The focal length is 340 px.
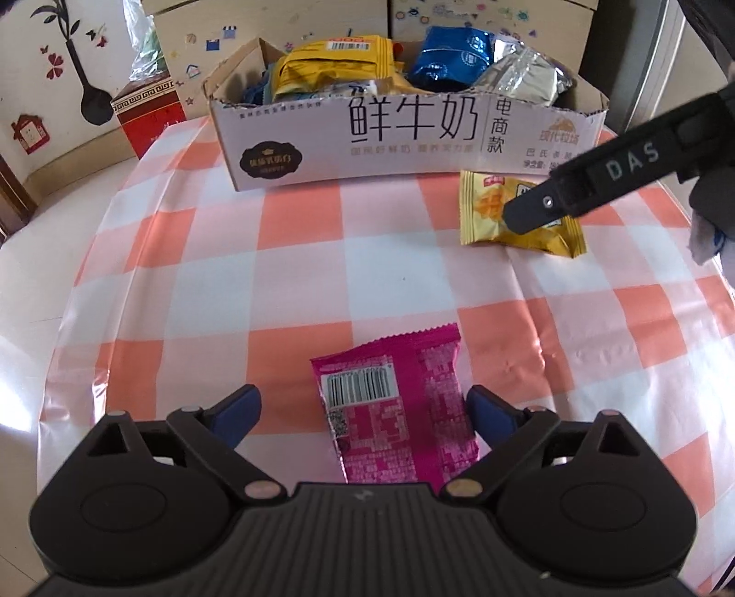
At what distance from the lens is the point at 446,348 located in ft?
0.46

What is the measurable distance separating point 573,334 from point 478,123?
5.65 inches

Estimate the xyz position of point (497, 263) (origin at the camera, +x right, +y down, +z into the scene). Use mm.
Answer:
(79, -26, 190)

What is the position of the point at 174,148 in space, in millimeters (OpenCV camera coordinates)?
(-201, -170, 294)

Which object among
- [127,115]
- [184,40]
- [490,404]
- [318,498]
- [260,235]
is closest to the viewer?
[318,498]

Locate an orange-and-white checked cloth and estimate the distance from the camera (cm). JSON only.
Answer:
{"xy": [368, 257], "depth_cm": 19.6}

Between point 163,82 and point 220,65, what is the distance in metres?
0.41

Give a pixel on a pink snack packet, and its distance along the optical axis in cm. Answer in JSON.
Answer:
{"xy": [395, 409], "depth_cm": 13.2}

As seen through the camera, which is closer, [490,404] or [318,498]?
[318,498]

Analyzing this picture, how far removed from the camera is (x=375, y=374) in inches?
5.41

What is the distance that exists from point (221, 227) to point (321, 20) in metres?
0.27

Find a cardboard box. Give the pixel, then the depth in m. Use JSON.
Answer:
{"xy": [404, 138], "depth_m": 0.201}

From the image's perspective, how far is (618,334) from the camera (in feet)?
0.53

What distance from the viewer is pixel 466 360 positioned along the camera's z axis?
16.1 centimetres

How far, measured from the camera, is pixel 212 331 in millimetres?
176

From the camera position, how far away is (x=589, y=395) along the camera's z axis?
0.477 ft

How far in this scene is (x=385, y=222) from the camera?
0.690ft

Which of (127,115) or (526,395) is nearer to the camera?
(526,395)

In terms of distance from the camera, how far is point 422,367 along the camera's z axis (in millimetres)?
138

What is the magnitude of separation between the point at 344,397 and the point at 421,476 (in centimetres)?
4.4
